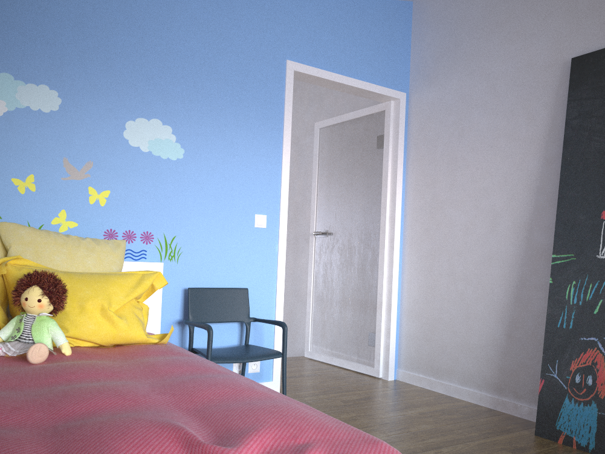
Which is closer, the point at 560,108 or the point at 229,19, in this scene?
the point at 560,108

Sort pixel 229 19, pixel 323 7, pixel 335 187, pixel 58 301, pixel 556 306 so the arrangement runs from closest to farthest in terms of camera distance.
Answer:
pixel 58 301 → pixel 556 306 → pixel 229 19 → pixel 323 7 → pixel 335 187

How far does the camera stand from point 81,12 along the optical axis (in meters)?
2.82

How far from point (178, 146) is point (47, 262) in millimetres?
1038

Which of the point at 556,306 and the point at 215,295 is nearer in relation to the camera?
the point at 556,306

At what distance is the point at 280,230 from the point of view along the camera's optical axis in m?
3.41

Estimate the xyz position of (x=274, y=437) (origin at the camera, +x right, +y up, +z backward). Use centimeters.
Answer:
(-6, -47, -117)

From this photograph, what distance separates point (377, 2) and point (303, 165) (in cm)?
174

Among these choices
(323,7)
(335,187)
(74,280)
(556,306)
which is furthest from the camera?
(335,187)

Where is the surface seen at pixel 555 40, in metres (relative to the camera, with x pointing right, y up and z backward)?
(1.43, 1.05, -3.08)

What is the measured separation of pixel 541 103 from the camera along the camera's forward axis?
10.2 feet

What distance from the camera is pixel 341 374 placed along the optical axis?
402 centimetres

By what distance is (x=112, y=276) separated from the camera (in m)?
2.27

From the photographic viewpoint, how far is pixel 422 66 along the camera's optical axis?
3.96 meters

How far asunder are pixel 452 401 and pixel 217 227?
1.84m

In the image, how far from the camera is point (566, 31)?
303 centimetres

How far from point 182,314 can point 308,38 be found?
6.40ft

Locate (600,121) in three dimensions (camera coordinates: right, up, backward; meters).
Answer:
(1.51, 0.53, -2.74)

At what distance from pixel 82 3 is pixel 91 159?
80 centimetres

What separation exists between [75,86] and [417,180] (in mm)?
2322

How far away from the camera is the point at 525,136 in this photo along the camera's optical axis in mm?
3184

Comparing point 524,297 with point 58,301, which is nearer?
point 58,301

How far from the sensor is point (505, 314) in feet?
10.5
